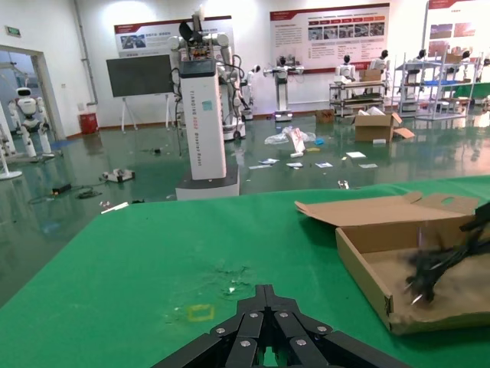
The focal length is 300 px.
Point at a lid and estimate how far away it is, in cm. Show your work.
Position in the image: (409, 207)
Edges: (306, 214), (478, 201)
Apparent size = √((478 - 306)² + (214 - 201)²) = 172 px
Actual size ≈ 32.8 cm
Depth = focal length · actual size / apparent size = 300 · 32.8 / 172 = 57.2 cm
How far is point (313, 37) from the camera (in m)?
5.95
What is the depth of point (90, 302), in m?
0.44
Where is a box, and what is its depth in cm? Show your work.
Position in the image: (366, 76)
Edges: (360, 76), (380, 74)
Apparent size = √((380 - 360)² + (76 - 74)²) = 20 px
Actual size ≈ 35.9 cm
Depth = focal length · actual size / apparent size = 300 · 35.9 / 20 = 538.5 cm
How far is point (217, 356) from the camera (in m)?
0.11
